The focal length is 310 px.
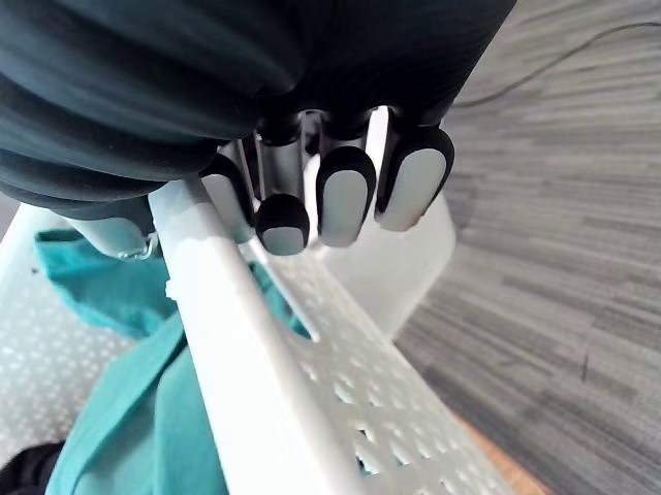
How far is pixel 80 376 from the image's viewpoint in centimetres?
25.4

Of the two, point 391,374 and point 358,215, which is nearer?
point 358,215

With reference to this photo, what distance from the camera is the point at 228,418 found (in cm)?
6.1

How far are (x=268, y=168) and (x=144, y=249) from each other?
5.5cm

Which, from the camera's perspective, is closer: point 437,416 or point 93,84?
point 93,84

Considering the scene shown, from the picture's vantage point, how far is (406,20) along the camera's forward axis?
0.060 m

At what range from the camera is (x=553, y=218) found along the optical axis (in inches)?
27.55

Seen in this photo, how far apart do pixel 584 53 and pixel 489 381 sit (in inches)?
40.05

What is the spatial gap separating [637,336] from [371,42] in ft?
2.170

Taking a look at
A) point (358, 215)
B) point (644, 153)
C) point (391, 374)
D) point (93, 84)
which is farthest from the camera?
point (644, 153)

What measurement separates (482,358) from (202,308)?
2.229 feet

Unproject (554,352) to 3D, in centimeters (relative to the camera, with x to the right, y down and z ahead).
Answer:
(41.0, 16.3, 55.1)

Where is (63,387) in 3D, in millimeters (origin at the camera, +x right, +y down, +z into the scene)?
(-208, 103, 252)

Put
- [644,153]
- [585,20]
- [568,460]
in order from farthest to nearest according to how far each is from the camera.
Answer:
1. [585,20]
2. [644,153]
3. [568,460]

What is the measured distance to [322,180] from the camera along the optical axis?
115 mm

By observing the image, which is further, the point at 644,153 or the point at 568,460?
the point at 644,153

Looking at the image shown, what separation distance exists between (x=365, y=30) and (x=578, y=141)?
3.187 feet

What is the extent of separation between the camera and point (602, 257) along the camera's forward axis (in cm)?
58.9

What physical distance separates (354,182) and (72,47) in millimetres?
86

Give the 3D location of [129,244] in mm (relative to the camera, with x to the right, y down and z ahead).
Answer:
(-63, -5, 103)

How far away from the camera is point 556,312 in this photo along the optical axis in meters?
0.587

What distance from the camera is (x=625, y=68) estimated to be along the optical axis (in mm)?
787

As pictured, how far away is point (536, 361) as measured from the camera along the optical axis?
0.560 metres
